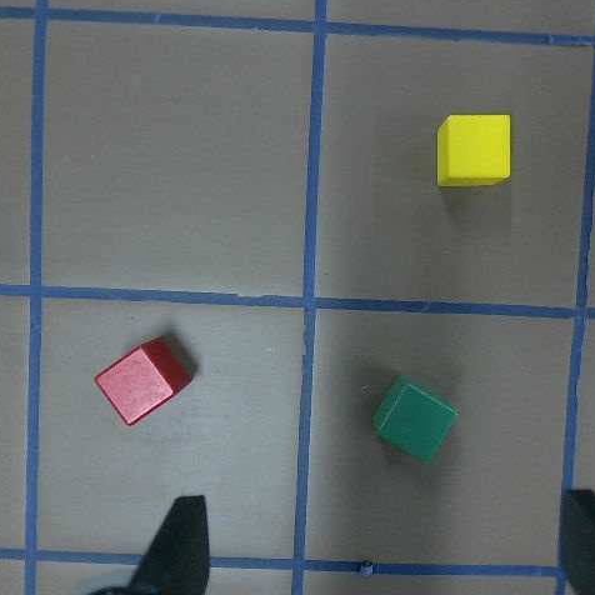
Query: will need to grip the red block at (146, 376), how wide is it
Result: 65 millimetres.
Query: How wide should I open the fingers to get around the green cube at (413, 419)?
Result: 57 millimetres.
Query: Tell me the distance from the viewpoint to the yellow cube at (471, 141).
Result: 456 millimetres.
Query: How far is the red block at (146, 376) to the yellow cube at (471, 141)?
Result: 318 millimetres.
